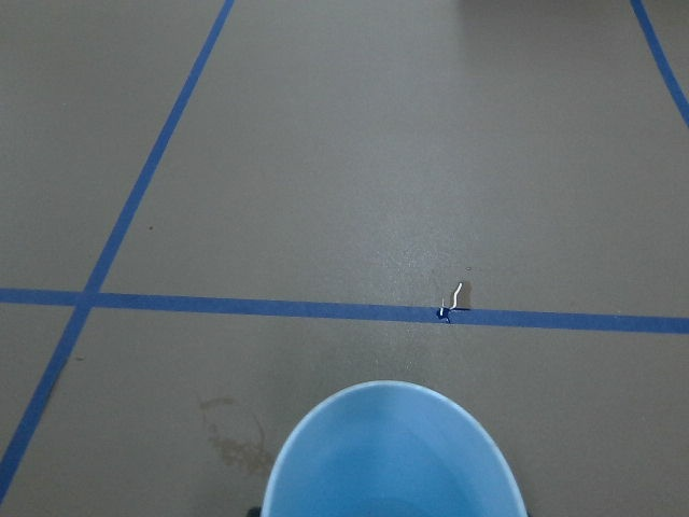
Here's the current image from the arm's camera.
Which is further off, pixel (107, 110) or pixel (79, 368)? Pixel (107, 110).
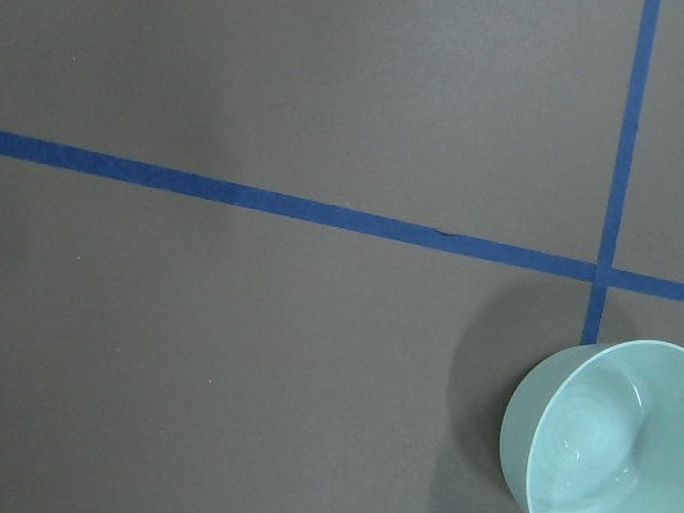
Which is further off, pixel (567, 458) or pixel (111, 175)? Pixel (567, 458).
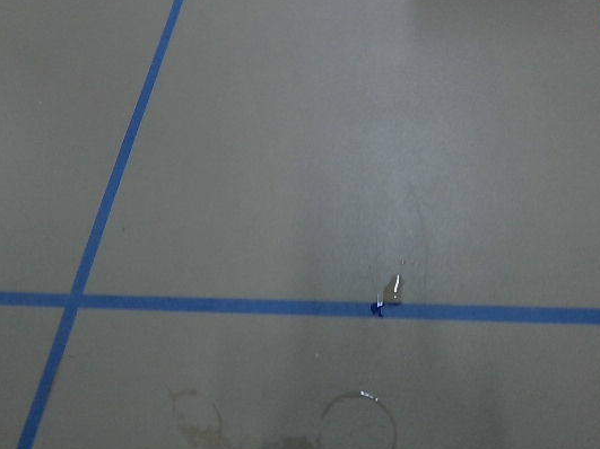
Which is further off, pixel (133, 53) or pixel (177, 304)? Pixel (133, 53).
